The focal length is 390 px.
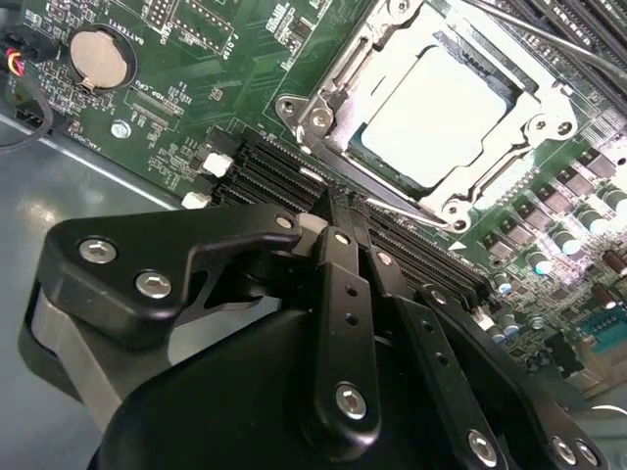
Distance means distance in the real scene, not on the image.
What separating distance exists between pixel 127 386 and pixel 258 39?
121 millimetres

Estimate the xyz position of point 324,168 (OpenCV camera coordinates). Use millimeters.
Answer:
(6, -27, 165)

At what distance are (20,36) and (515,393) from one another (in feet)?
0.600

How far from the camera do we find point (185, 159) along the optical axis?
0.542ft

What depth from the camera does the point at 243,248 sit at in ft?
0.318

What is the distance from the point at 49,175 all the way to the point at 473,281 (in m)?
0.191

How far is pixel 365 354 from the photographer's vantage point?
0.074 meters

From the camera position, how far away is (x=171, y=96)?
0.150 m

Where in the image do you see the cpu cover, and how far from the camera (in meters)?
(338, 72), 0.139 meters

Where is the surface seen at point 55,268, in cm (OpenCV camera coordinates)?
(-4.3, 0.6, 6.5)

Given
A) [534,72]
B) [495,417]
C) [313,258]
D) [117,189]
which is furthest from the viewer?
[117,189]

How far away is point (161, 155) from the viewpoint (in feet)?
0.540

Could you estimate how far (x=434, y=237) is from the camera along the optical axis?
183mm

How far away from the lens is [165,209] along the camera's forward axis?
170mm

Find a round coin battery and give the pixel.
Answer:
(98, 56)

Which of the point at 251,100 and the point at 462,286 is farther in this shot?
the point at 462,286

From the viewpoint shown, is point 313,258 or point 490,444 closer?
point 490,444

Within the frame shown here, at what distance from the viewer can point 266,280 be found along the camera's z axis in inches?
4.30

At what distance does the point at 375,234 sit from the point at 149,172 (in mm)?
105
